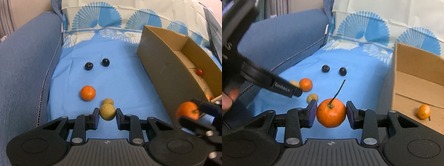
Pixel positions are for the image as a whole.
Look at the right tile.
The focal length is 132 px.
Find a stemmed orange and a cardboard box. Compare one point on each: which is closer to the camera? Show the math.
Stemmed orange: at (331, 112), depth ≈ 12.9 cm
Cardboard box: at (420, 81), depth ≈ 37.8 cm
Comparison: 12.9 < 37.8
Closer: stemmed orange
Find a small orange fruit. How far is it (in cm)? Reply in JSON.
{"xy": [423, 111], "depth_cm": 24.2}
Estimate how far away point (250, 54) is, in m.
0.30
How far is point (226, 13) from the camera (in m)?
0.09
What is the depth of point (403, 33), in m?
0.54
